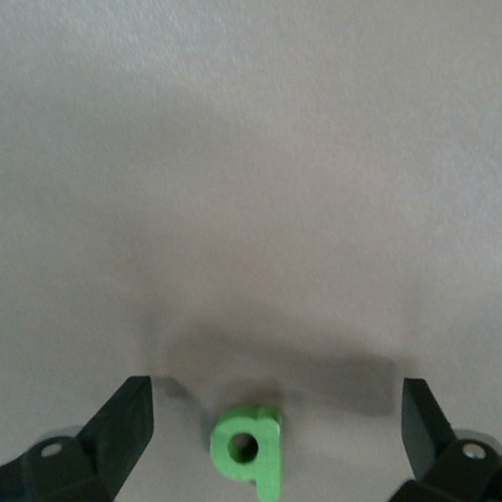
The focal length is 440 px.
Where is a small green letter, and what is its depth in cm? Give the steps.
Position in the image: (247, 446)
Endpoints: (211, 454), (281, 454)
Size in the image = 281 - 211 = 70 px
Real size ≈ 2.3 cm
Distance = focal length · real size / size in the image = 440 · 2.3 / 70 = 14.5 cm
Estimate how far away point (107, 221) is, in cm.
14.5
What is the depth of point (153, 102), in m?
0.140
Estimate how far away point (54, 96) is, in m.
0.140
